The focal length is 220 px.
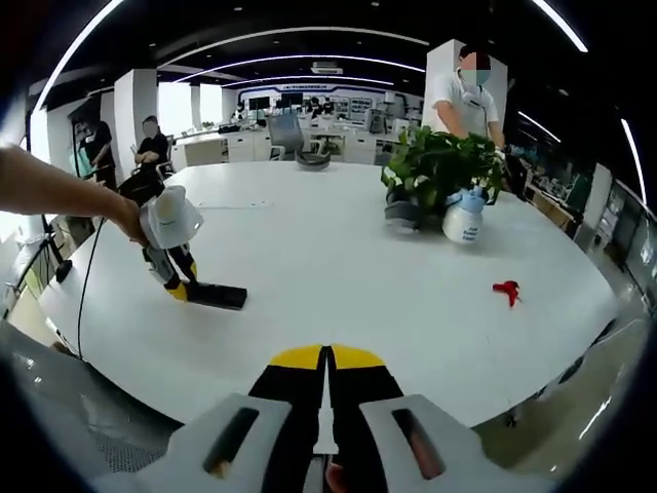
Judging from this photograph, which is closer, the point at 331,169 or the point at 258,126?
the point at 331,169

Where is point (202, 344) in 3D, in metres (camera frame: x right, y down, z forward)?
(-0.182, 0.144, 0.256)

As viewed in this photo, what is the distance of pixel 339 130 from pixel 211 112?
4700 millimetres

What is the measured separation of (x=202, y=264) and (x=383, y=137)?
292.3cm

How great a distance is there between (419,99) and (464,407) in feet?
23.27

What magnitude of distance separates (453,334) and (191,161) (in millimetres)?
3613

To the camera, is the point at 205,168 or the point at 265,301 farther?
the point at 205,168

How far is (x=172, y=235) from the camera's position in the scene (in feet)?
0.73

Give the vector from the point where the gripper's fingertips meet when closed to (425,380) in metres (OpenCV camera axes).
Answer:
(0.121, 0.124, 0.100)

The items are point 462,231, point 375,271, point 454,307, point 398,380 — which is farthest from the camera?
point 462,231

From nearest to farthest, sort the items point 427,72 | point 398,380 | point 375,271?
point 398,380, point 375,271, point 427,72

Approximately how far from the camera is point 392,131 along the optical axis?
2.95m

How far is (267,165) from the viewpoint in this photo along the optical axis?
40.86 inches

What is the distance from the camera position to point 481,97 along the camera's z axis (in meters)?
0.82

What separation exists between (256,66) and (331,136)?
408.9 centimetres

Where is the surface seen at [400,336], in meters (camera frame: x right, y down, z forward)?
(0.110, 0.134, 0.291)

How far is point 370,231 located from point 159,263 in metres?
0.46

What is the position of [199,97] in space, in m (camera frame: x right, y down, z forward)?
(-3.512, -4.127, 4.138)

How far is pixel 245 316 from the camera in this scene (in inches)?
12.15

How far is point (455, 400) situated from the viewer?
0.20 meters

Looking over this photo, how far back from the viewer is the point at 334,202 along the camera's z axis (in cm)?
66.2

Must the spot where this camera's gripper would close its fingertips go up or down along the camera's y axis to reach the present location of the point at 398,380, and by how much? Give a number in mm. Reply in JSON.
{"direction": "down", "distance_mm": 120}

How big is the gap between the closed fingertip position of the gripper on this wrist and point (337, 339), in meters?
0.18

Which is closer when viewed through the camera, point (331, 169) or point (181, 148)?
point (331, 169)

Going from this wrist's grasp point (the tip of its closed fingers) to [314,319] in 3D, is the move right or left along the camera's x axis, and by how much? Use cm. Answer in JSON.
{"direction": "left", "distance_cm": 3.0}

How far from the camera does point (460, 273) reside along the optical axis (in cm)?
40.9

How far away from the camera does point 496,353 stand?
0.24m
